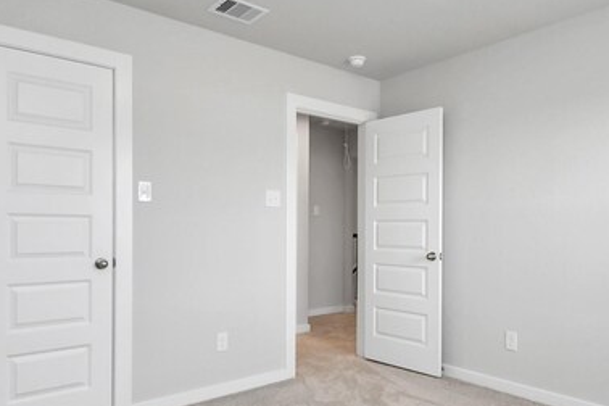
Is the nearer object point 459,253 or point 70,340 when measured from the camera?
point 70,340

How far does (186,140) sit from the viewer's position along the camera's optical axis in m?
3.35

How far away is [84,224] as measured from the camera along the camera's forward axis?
9.69ft

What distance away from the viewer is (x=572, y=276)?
9.67 feet

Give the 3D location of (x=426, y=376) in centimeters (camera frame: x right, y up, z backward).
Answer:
(99, -140, -365)

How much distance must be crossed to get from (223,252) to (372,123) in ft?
5.73

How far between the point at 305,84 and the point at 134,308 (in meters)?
2.13

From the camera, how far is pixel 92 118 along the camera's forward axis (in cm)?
302

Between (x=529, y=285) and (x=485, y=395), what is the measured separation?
84 centimetres

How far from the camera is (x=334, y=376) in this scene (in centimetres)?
371

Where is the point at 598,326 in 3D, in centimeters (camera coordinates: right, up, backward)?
(187, -78, -278)

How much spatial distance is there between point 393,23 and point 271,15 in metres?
0.80

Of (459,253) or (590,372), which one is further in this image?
(459,253)

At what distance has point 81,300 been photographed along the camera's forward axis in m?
2.92

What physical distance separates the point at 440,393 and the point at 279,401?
1.15 m

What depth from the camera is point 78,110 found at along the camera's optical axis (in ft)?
9.80

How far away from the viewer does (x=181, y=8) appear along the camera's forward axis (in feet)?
10.5

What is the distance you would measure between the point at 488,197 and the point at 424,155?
629mm

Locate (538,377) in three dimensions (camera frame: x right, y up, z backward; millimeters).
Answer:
(1629, -1213, -3057)

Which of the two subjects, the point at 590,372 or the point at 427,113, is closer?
the point at 590,372

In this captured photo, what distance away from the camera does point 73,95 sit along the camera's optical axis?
298cm
